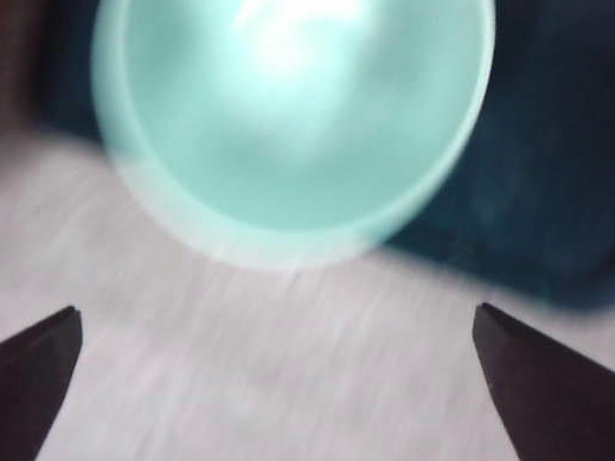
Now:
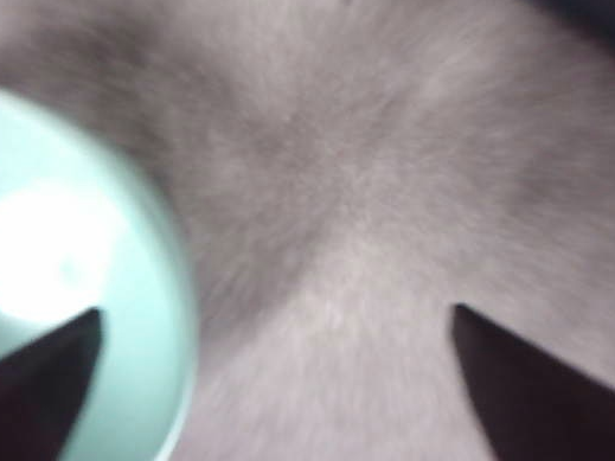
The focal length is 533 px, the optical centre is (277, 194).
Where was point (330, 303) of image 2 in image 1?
out of view
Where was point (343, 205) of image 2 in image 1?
[322, 421]
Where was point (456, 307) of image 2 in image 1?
on the gripper
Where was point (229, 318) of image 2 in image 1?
out of view
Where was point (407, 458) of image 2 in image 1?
out of view
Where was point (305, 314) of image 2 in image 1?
out of view
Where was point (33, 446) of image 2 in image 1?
on the gripper
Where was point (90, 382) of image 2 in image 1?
on the gripper
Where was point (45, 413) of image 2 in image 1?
on the gripper
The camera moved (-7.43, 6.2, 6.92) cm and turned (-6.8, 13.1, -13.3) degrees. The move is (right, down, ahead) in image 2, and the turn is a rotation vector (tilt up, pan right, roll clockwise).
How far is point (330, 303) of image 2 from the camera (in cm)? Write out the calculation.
Same point in image 1: out of view, so can't triangulate
Estimated depth ≈ 17.5 cm
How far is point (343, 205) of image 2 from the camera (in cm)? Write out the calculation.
Same point in image 1: (322, 421)
Lens distortion: small
With the camera's turn undone = (322, 421) rotated by (6.8, -13.1, 13.3) degrees = (156, 343)
Shift in x = 156 − 343 = -187 px
Pixels from centre = 156 − 277 = -121 px
Depth = (focal length × move right − pixels from centre × move ahead) / shift = (533 × (-7.43) − (-121) × 6.92) / (-187) = (-3960.19 − (-837.32)) / (-187) = -3122.87 / (-187) = 16.7 cm
